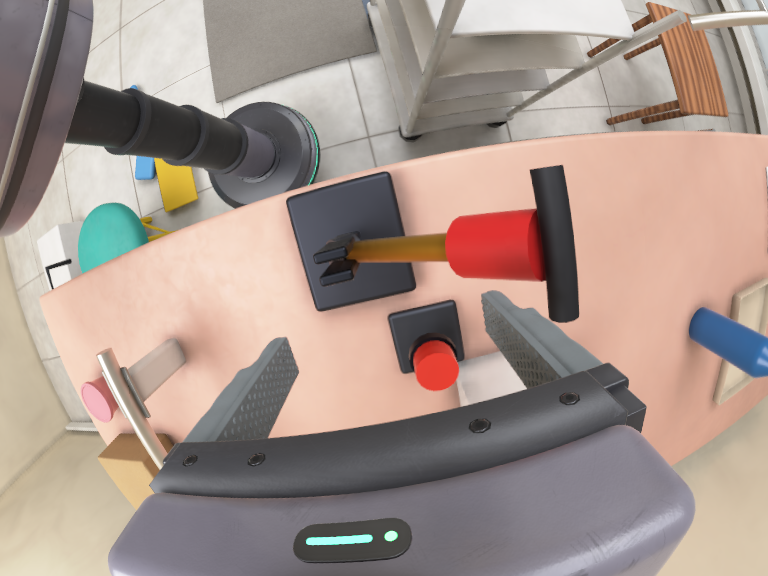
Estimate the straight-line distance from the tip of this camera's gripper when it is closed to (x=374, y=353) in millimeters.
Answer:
313

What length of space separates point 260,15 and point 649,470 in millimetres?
1771

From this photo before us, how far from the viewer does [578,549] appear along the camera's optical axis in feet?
0.097

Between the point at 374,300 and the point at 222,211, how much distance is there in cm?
120.2

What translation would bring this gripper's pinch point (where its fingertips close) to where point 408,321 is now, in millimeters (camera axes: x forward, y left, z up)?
(280, -33, -20)

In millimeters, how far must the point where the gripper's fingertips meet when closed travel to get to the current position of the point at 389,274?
246

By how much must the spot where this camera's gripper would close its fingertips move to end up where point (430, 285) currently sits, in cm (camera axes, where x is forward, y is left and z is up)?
(27.7, -6.3, 3.0)

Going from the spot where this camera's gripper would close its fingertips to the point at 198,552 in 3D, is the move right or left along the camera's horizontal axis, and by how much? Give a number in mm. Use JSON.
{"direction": "left", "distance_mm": 34}

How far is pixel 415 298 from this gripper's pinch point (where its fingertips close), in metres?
0.285

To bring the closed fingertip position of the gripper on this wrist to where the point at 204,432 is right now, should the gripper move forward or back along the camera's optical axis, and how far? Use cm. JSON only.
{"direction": "back", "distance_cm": 8.6}

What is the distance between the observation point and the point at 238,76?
1182mm

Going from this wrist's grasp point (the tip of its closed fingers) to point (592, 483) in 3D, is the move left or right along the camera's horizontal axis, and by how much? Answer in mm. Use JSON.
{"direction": "right", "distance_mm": 31}

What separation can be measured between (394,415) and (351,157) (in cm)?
109.7

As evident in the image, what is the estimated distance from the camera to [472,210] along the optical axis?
0.433 m

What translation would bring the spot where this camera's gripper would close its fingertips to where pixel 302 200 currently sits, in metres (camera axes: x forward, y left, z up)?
(0.218, 0.104, 0.136)

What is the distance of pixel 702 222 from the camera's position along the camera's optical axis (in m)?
0.425

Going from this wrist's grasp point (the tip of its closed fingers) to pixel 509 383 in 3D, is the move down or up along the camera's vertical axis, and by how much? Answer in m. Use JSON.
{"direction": "down", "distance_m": 0.097}

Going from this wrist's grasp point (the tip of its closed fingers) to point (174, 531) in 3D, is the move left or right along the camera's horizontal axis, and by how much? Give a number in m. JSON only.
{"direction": "left", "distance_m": 0.042}

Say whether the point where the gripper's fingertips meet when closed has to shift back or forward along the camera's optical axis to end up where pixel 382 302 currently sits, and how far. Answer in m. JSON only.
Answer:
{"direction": "forward", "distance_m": 0.284}

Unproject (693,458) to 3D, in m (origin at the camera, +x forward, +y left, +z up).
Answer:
(0.652, -1.013, -0.558)
